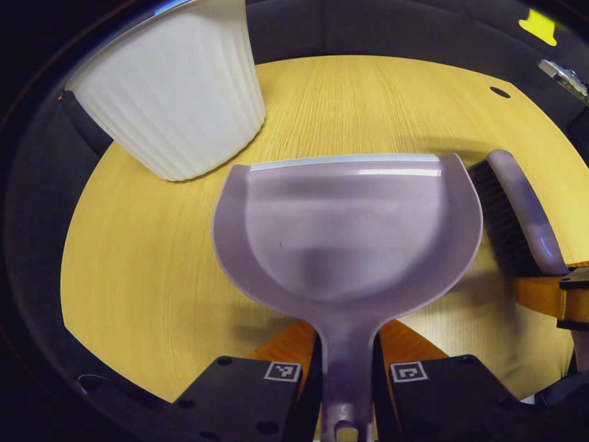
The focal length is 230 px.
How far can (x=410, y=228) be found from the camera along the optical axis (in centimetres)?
14.5

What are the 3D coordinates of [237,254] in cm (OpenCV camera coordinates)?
(-4.0, 2.6, 15.1)

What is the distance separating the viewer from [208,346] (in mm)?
153

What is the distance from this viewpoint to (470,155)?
6.97 inches

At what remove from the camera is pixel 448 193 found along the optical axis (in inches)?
5.52

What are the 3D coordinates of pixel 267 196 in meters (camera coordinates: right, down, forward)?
(-0.022, -0.023, 0.181)

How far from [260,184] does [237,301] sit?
10.7cm

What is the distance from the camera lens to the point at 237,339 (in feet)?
0.497

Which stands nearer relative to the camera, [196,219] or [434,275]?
[434,275]

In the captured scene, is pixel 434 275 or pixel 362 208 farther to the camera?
pixel 362 208

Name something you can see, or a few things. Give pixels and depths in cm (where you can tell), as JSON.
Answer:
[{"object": "white ribbed garbage bin", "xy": [176, 88]}, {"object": "broom", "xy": [518, 216]}, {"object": "pale lilac dustpan", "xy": [346, 230], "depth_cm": 15.8}, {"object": "wooden table", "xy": [176, 272], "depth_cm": 19.2}]

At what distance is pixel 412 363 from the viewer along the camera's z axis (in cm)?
6.3

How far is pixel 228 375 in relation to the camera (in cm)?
6.7

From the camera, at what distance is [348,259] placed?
148 millimetres

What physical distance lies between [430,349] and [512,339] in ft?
0.380

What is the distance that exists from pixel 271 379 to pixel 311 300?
0.076 metres

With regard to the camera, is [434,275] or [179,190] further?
[179,190]

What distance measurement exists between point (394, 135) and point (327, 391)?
0.256 m
